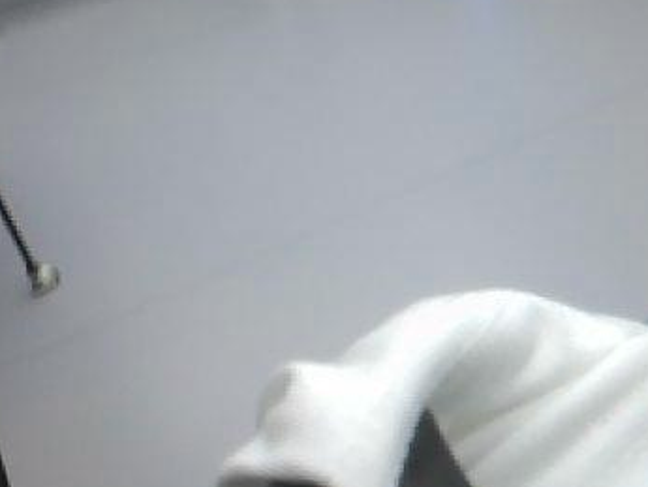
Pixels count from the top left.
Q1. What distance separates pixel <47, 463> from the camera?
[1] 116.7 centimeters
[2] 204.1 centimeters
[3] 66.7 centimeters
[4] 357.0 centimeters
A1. 2

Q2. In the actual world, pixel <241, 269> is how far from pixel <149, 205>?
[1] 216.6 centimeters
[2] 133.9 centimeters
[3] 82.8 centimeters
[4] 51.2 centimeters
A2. 4

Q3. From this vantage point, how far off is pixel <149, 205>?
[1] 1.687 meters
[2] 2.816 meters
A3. 2

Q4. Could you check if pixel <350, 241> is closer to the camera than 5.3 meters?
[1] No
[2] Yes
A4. 2

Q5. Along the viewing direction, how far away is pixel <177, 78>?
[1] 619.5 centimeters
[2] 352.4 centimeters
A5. 2

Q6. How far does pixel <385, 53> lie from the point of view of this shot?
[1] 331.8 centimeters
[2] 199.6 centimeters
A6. 1

